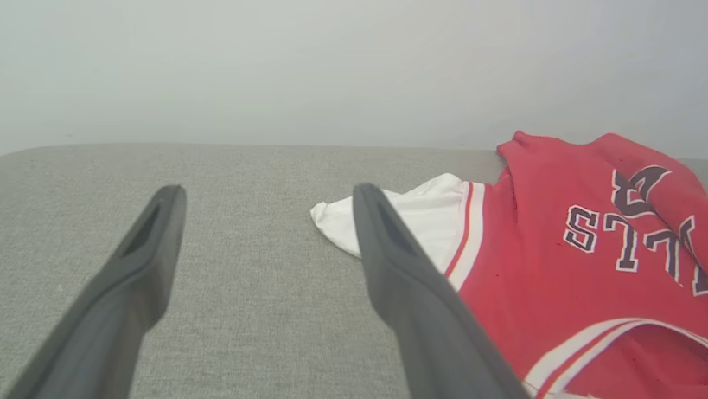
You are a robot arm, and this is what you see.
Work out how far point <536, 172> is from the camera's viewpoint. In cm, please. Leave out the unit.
44.1

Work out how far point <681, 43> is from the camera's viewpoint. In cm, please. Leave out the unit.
69.2

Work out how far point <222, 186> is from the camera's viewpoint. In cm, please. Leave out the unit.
39.2

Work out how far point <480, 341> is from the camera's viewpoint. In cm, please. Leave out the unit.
6.9

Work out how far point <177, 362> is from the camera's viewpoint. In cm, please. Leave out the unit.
23.2

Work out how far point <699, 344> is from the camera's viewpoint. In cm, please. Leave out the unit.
28.0

